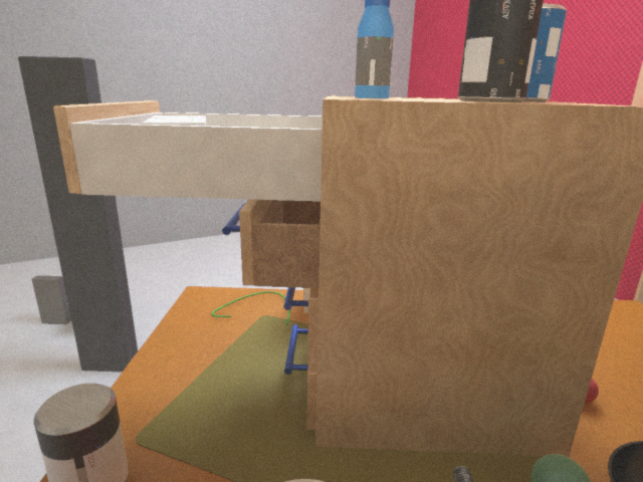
For the can at column 81, row 435 versus the bottle at column 374, row 51, closer to the camera is the can.
A straight line from the can at column 81, row 435 to the spot at pixel column 406, row 268 would be 0.360 m long.
The estimated depth of the spot at pixel column 548, row 83 from the camera is 0.527 m.
The distance of the spot at pixel column 352, row 259 from the bottle at column 374, row 51 is about 0.251 m.
The camera is separated from the spot at pixel column 406, row 268 by 0.440 m.
